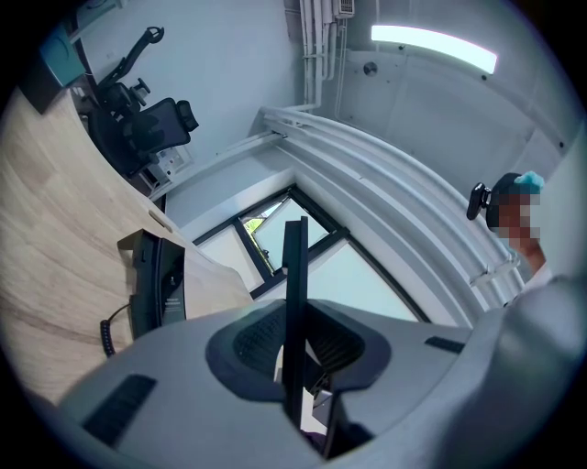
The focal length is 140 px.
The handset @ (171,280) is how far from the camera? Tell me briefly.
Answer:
Looking through the camera, the handset @ (171,280) is about 20.1 centimeters away.
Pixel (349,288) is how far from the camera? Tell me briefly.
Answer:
Looking through the camera, pixel (349,288) is about 110.0 centimeters away.
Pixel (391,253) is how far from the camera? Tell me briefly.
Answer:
Looking through the camera, pixel (391,253) is about 94.2 centimeters away.
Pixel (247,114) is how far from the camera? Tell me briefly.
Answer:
Looking through the camera, pixel (247,114) is about 156.2 centimeters away.
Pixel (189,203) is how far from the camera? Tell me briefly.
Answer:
Looking through the camera, pixel (189,203) is about 134.5 centimeters away.
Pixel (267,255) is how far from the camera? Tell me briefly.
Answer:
Looking through the camera, pixel (267,255) is about 157.4 centimeters away.
